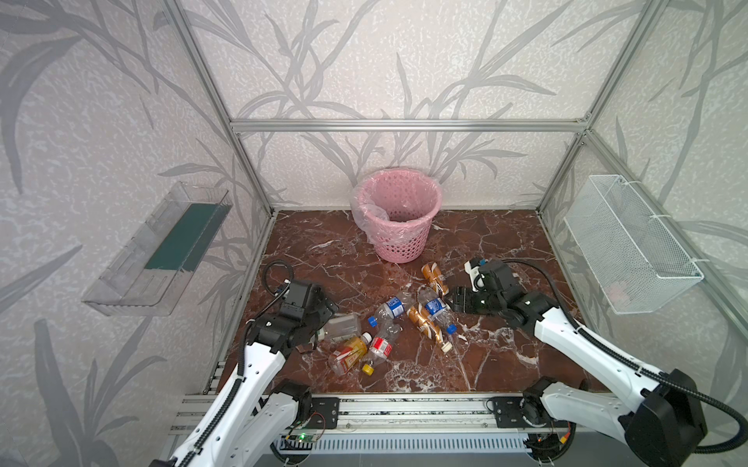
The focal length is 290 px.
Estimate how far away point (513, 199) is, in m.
1.27
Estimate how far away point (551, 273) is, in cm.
104.4
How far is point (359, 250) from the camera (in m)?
1.10
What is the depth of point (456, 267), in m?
1.05
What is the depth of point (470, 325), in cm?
90.9
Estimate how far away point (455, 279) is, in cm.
102.4
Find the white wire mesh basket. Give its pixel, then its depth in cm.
(623, 262), 81.7 cm
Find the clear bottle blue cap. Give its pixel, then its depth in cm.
(394, 308), 89.0 cm
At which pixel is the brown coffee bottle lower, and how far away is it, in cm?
(416, 313), 87.3 cm
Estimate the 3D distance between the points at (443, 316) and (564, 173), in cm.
72.8
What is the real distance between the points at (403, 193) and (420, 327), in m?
0.48
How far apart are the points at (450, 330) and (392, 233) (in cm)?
34.6
